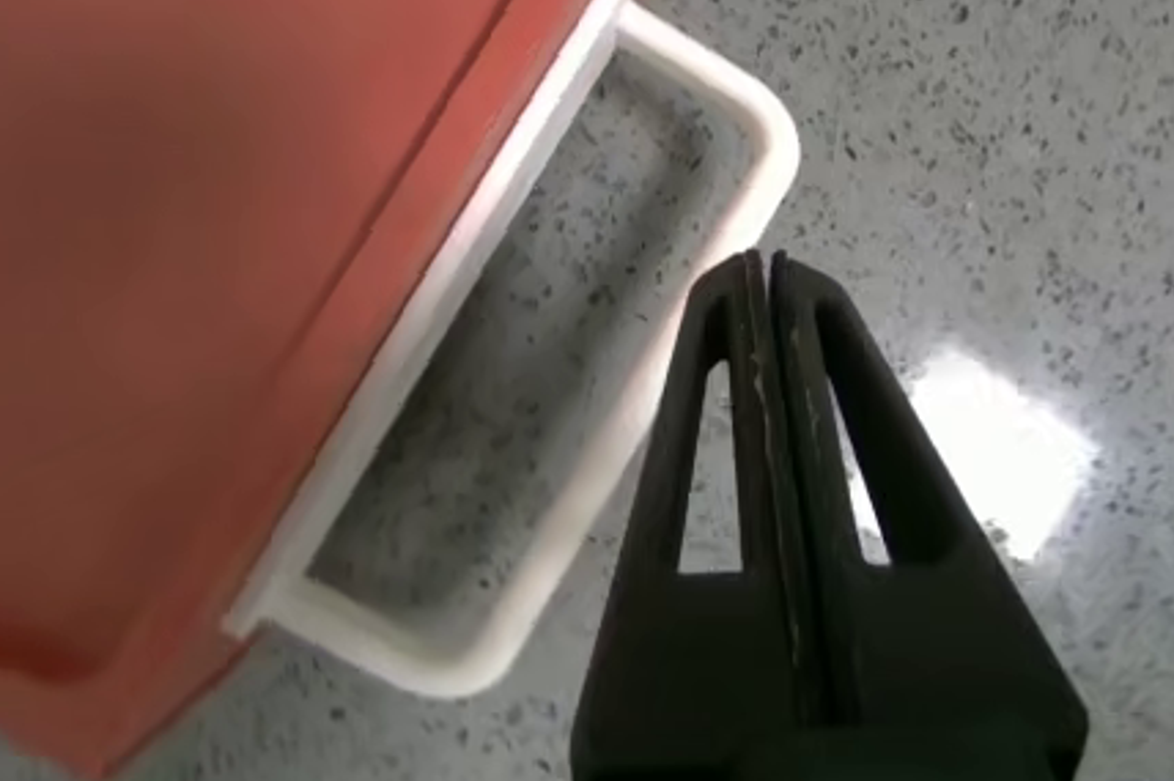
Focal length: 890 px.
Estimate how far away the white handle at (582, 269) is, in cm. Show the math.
Real span ≈ 14.6 cm
Edges: (355, 664), (709, 52)
Span in pixels = √((709 − 355)² + (664 − 52)²) = 707 px
Depth = focal length × real span ÷ span in pixels = 890 × 14.6 ÷ 707 = 18.4 cm
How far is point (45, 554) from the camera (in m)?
0.146
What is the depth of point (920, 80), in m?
0.238
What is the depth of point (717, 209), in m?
0.232
